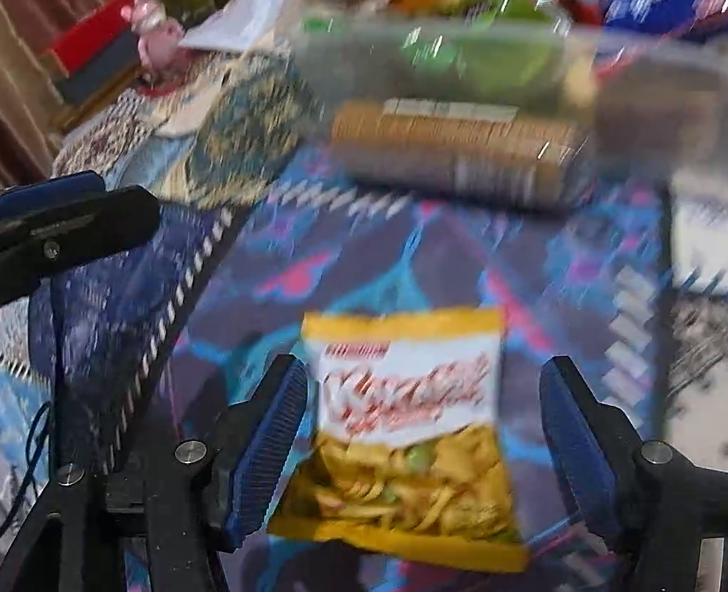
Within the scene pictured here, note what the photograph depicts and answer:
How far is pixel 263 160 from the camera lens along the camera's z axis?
0.24m

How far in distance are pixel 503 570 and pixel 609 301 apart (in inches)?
3.60

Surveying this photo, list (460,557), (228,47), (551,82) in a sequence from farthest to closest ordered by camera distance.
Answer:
(228,47) > (551,82) > (460,557)

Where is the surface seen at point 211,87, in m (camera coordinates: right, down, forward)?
(-0.161, -0.205, 0.396)

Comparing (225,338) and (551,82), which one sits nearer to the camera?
(551,82)

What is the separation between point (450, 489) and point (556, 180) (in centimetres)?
10.2

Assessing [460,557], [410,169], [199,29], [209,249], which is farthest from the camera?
[199,29]

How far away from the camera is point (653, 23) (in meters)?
0.11

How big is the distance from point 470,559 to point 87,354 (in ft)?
0.72

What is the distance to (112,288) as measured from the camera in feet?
0.78

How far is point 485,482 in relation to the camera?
0.11 metres

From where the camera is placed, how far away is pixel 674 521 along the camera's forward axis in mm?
52

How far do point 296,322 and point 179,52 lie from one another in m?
1.00

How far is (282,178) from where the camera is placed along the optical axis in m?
0.23

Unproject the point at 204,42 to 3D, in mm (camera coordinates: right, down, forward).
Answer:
(-368, -538, 811)

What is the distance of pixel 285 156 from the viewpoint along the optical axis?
23.7 cm

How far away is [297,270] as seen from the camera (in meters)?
0.18

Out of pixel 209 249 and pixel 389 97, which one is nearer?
pixel 389 97

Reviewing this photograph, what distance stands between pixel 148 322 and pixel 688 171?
25.1 centimetres

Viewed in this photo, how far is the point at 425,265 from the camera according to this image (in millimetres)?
163

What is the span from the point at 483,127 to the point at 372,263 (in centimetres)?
6.7

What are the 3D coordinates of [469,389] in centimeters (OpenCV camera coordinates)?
(2.9, 2.6, 11.8)

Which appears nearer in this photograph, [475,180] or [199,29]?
[475,180]
